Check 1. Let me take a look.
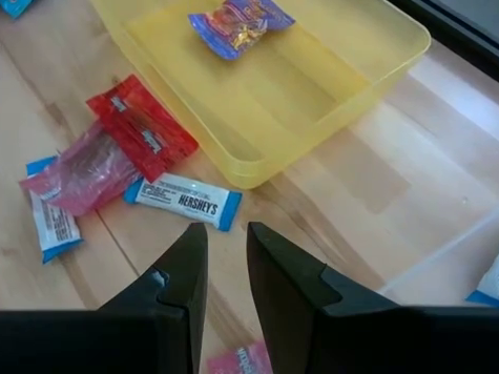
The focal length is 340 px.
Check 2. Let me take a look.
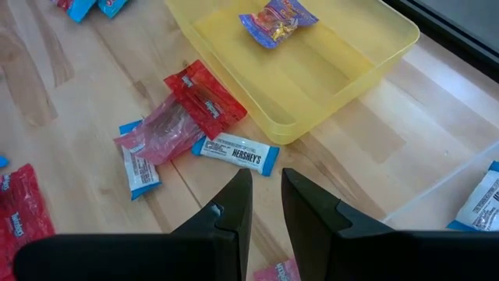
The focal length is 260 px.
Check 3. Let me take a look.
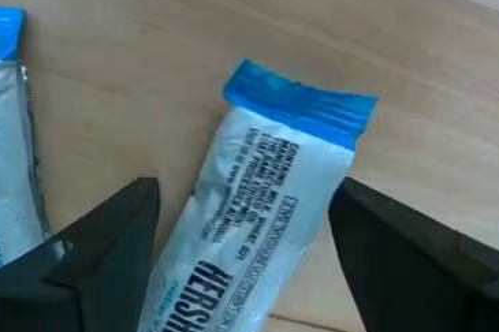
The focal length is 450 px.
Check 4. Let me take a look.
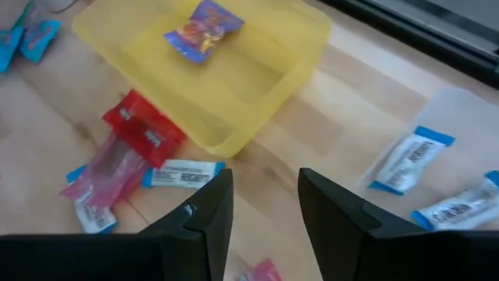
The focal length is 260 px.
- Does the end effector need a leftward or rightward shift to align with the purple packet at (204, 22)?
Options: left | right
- left
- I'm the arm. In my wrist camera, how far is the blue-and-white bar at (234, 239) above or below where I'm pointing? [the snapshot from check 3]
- down by 0.4 centimetres
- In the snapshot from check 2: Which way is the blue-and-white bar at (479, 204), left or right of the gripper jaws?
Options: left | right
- right
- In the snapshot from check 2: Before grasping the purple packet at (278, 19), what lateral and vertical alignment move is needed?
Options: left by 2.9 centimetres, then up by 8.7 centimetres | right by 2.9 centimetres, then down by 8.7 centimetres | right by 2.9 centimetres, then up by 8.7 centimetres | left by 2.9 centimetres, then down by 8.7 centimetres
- right by 2.9 centimetres, then up by 8.7 centimetres
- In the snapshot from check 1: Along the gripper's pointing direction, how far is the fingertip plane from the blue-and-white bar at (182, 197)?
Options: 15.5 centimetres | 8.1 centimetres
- 15.5 centimetres
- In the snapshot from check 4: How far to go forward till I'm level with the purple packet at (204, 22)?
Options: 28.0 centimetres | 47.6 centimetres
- 28.0 centimetres
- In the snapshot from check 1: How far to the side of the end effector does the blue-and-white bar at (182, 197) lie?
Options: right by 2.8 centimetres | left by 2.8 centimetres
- left by 2.8 centimetres
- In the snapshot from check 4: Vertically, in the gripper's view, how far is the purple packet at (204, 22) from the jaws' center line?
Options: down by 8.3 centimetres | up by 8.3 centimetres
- up by 8.3 centimetres
